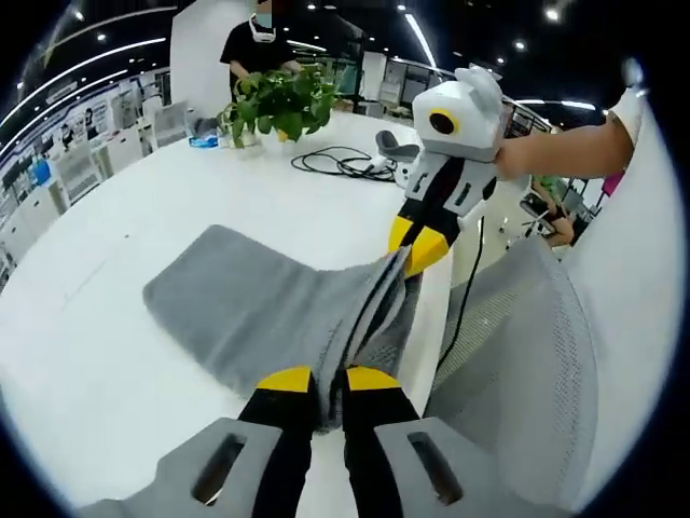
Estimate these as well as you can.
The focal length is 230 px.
Q1. Is the surface at (402, 268) nearer to the point the photo was taken from than the surface at (380, 83)? Return JSON.
A1. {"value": true}

Q2. Distance of the surface at (206, 317) relative to the surface at (214, 146) in metres? Return JSON.
A2. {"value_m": 0.758}

Q3. distance from the surface at (441, 111) to the surface at (496, 217) in metres? Return JSON.
A3. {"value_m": 3.012}

